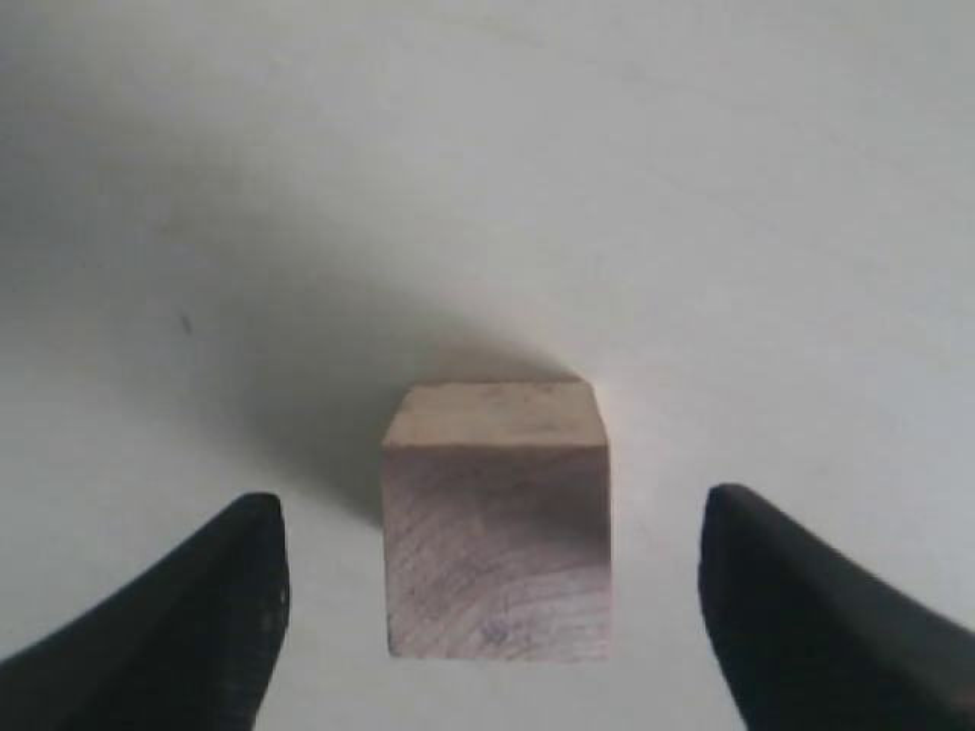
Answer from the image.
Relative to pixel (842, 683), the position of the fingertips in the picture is higher.
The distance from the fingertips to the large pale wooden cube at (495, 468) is 1.2 cm.
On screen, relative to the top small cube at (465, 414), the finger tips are lower.
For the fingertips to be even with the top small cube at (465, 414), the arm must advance 2.5 cm.
